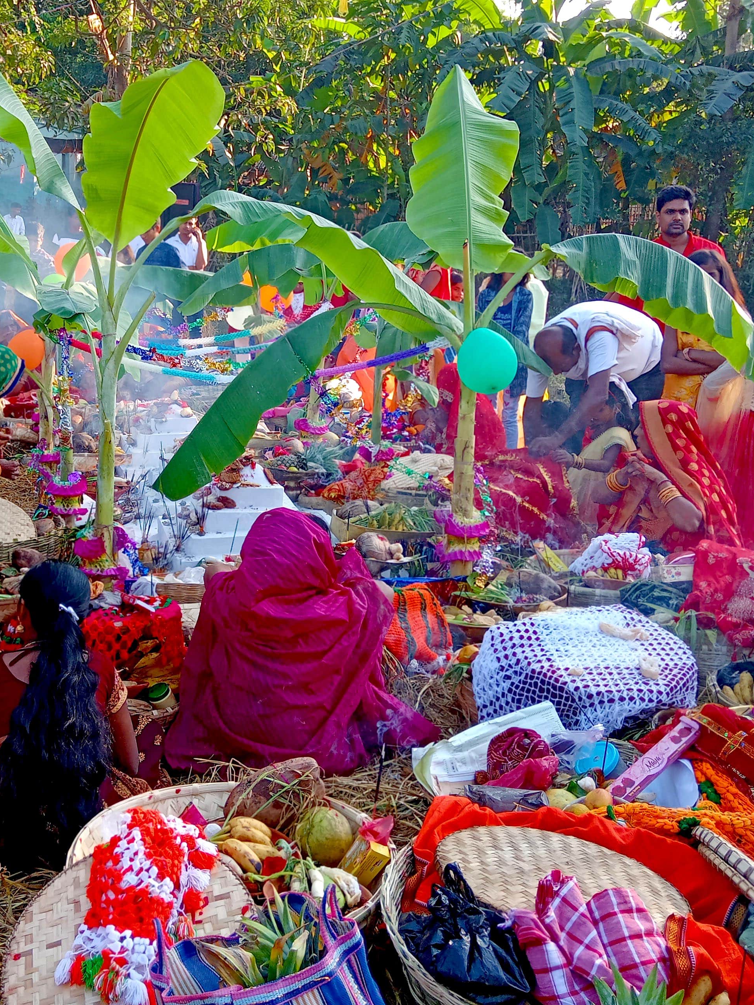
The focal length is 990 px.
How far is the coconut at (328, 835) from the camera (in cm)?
284.0
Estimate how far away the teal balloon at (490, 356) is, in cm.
444.1
